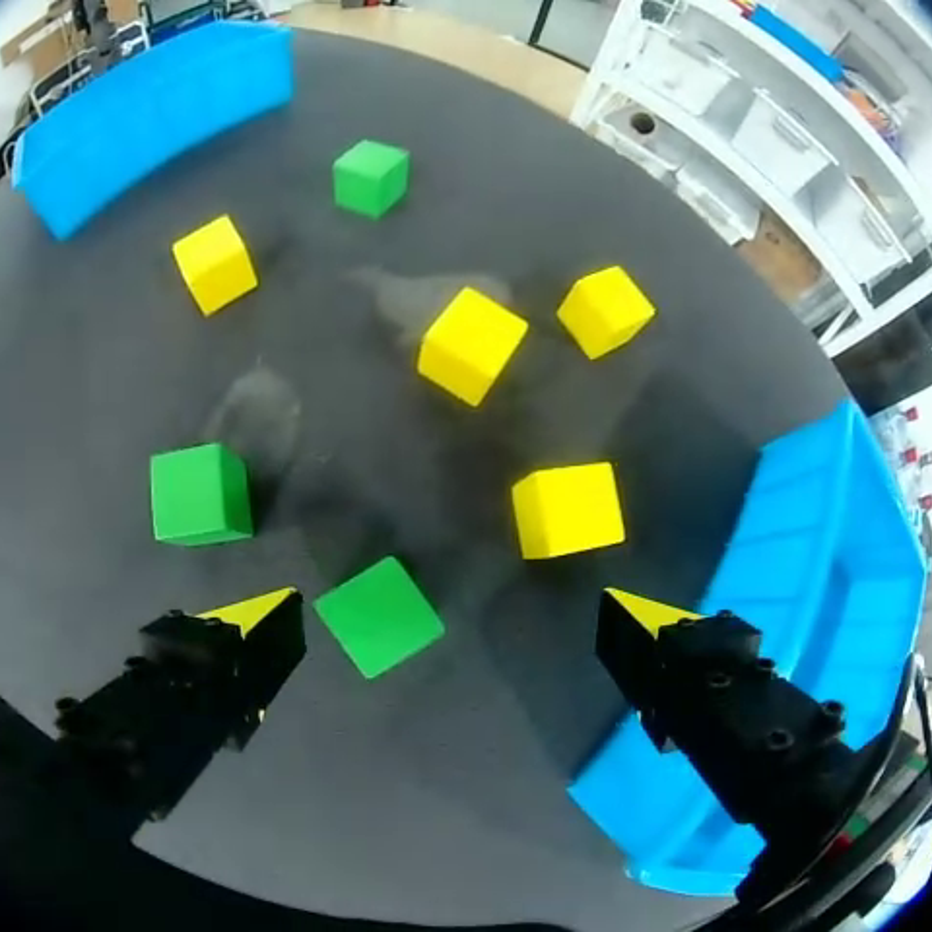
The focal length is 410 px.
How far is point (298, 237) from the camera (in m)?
0.18
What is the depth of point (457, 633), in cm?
14.3
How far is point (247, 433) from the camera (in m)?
0.15
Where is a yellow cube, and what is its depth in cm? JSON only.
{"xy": [567, 511], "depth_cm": 13.3}
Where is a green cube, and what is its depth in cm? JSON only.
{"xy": [379, 612], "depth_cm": 11.4}
